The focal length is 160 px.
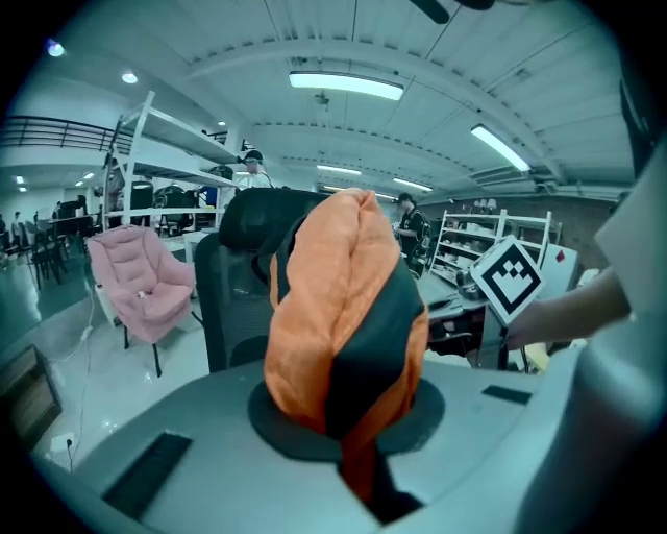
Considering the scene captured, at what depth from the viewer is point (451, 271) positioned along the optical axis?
338.7cm

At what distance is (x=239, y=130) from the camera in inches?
83.81

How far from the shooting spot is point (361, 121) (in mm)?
2185

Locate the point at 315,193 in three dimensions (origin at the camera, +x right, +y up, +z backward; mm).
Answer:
(-57, 197, -410)

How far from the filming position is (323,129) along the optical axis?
8.438ft

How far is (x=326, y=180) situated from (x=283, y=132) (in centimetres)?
223.0

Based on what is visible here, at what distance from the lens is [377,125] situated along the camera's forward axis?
7.272 ft

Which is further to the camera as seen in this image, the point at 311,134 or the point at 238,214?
the point at 311,134

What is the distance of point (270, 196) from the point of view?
376mm

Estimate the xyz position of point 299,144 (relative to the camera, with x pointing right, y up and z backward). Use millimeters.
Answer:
(-902, 2994, -3306)

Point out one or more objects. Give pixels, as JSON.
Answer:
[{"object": "bag", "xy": [345, 313]}]

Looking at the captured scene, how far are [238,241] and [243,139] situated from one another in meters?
3.63

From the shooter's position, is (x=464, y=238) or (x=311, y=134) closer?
(x=311, y=134)

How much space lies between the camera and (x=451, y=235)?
382.6 centimetres

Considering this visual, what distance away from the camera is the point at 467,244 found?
3164mm

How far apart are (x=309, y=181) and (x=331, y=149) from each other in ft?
5.10

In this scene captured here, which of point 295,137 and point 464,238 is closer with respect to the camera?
point 295,137

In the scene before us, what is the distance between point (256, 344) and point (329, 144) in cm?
411.3
